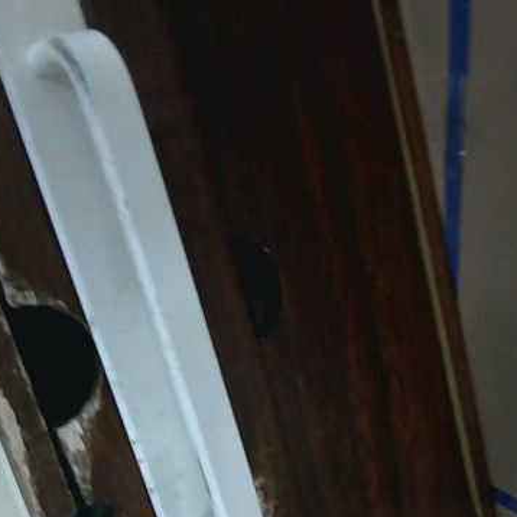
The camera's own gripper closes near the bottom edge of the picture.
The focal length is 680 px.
The axial distance from the jaws to the white handle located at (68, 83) is 3.8 cm.
In the eye-in-hand camera, the up/down gap between the gripper's aim and the white handle is 10.1 cm up.
The off-center distance of the white handle from the gripper centerline is 6.4 cm to the left.
